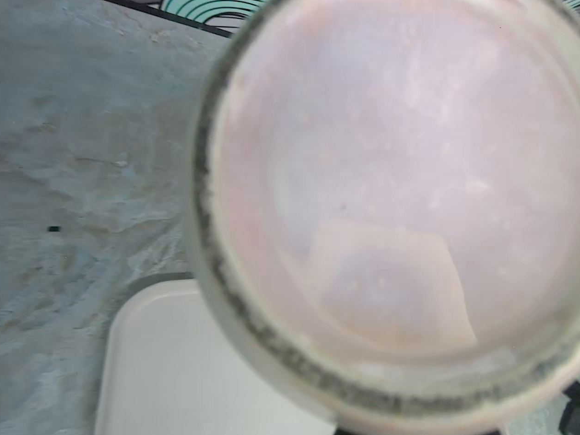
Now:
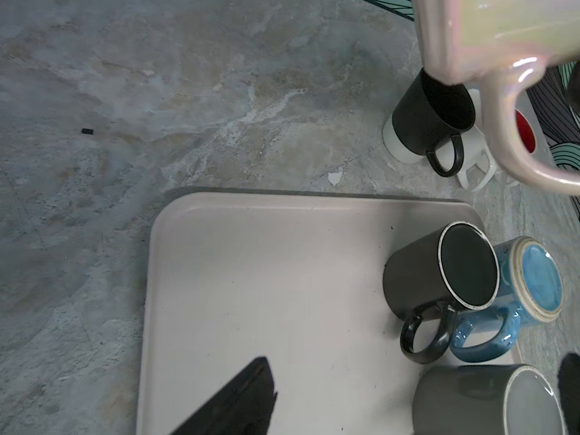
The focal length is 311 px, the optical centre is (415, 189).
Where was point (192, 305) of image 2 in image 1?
[150, 403]
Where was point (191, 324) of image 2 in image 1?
[147, 425]
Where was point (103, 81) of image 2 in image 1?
[75, 176]
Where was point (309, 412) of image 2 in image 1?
out of view
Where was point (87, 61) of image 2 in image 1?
[60, 158]
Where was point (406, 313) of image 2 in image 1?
hidden
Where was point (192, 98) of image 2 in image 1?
[164, 184]
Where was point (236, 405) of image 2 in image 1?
on the gripper
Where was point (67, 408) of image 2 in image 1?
out of view
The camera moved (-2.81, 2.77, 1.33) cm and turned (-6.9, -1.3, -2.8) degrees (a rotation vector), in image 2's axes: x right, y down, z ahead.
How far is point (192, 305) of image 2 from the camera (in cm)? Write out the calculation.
Same point in image 1: (150, 403)
Lens distortion: small, but non-square pixels can throw off triangulation
Depth: about 23.7 cm
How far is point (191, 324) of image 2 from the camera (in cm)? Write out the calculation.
Same point in image 1: (147, 425)
Lens distortion: small, but non-square pixels can throw off triangulation
Depth: about 23.2 cm
